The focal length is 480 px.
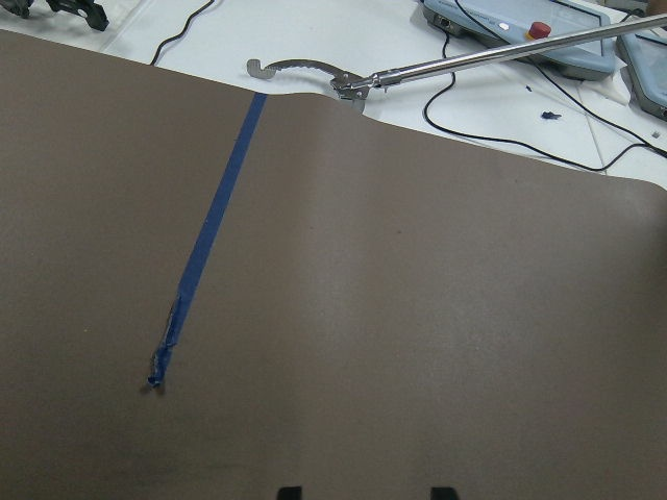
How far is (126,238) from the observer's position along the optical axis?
28.7 cm

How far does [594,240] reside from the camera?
1.203ft

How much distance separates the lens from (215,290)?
277 millimetres

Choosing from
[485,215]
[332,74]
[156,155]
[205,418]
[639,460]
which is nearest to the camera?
[205,418]

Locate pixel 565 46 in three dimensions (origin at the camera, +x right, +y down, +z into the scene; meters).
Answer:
(0.324, -0.290, 0.678)

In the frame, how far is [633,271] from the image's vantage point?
354 millimetres

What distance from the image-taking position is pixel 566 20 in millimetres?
782

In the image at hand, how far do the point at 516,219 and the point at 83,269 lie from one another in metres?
0.29

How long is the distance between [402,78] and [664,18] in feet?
1.47

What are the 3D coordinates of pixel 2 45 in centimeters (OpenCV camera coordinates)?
(-25.6, -16.0, 37.1)

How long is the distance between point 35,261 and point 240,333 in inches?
4.72

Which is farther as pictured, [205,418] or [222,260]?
[222,260]

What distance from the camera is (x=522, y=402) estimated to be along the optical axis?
0.27 meters

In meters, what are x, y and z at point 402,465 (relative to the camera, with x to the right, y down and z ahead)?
(0.034, 0.104, 0.237)

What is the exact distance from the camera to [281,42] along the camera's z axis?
0.65m

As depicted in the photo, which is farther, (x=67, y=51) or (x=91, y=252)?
(x=67, y=51)

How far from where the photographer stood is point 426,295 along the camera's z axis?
0.30m

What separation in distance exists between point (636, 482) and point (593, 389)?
52 millimetres

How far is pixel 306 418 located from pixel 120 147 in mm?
222

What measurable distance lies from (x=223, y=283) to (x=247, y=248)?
3.0 cm

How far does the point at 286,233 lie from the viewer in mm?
312

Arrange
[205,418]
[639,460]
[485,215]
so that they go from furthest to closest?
1. [485,215]
2. [639,460]
3. [205,418]

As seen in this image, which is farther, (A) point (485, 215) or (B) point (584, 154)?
(B) point (584, 154)
